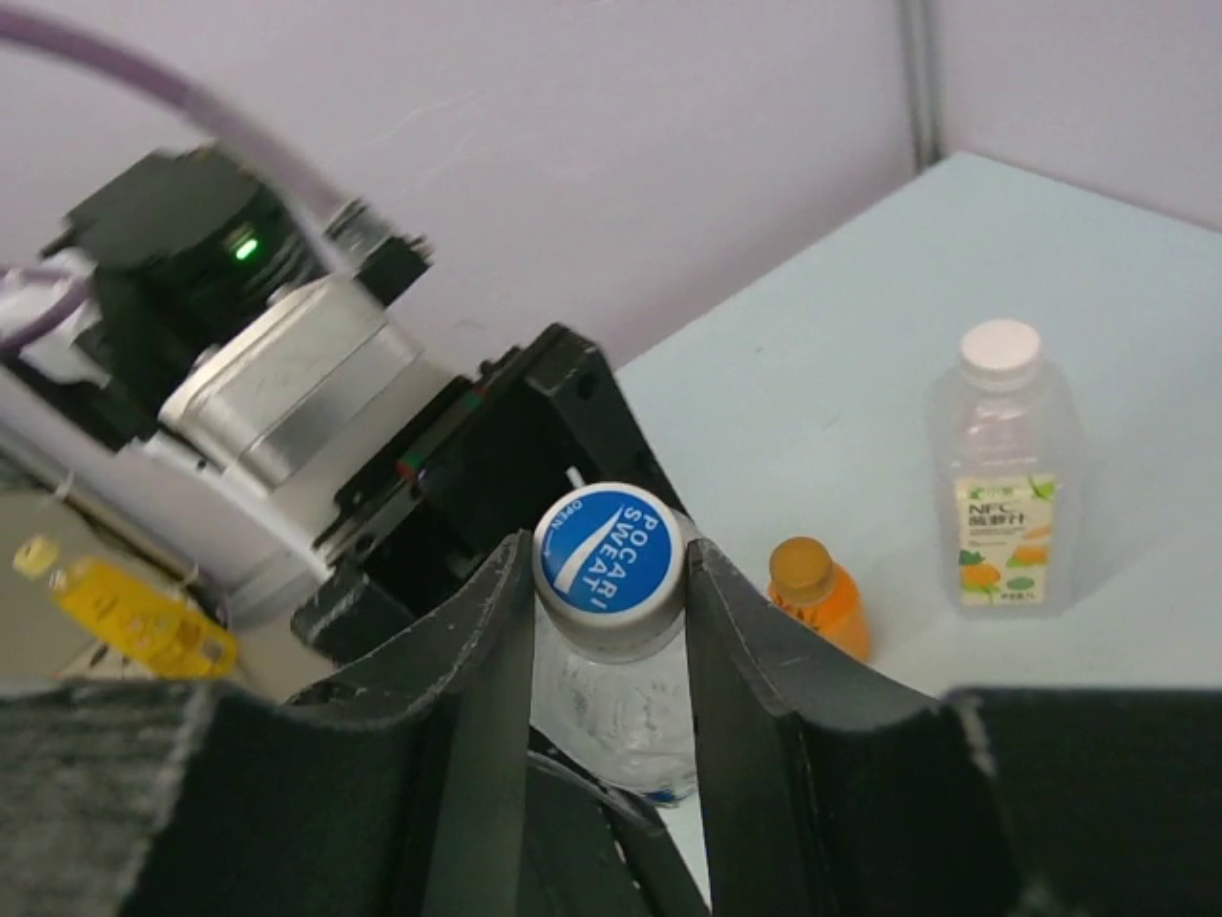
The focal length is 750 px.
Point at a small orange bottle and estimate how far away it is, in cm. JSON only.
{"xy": [818, 597], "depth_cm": 47.4}
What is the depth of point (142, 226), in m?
0.202
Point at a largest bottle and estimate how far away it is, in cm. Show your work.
Position in the image: (1003, 478)
Endpoints: (932, 475), (1086, 462)
Span in the image = sqrt((1086 - 932)^2 + (475 - 462)^2) = 155 px
True span: about 8.3 cm
Depth = focal length * true span / span in the image = 750 * 8.3 / 155 = 40.2 cm
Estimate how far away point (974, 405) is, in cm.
40.6
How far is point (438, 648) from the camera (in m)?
0.088
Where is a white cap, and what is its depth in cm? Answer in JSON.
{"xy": [1001, 348], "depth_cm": 38.9}
